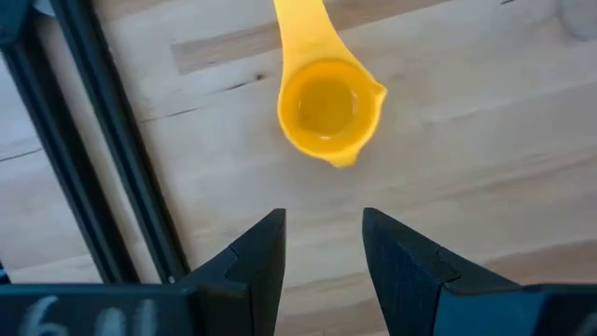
1. To carry the yellow cup at pixel (328, 107) over to the black frame rails at pixel (122, 146), should the arm head toward the left side of the frame?
yes
2. Asked to hand over the right-hand one of the two as seen in the picture, which would you give, the black frame rails at pixel (122, 146) or the yellow cup at pixel (328, 107)?
the yellow cup
